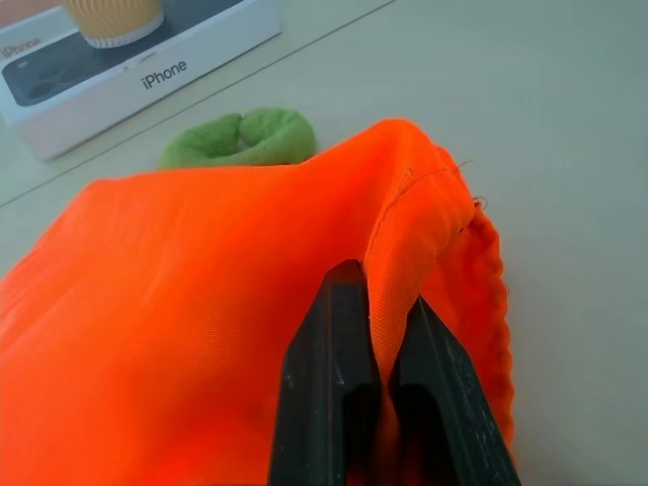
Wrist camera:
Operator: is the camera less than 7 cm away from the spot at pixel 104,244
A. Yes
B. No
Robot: B
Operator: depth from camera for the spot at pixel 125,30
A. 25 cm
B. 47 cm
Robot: A
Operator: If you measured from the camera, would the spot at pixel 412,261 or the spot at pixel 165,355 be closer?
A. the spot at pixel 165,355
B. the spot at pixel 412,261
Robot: B
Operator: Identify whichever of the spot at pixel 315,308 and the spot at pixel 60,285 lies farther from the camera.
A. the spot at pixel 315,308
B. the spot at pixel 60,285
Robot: B
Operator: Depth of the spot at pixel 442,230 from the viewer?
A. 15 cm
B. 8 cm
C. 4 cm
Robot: B
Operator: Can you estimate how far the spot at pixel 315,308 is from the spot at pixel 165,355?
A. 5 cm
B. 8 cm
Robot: A
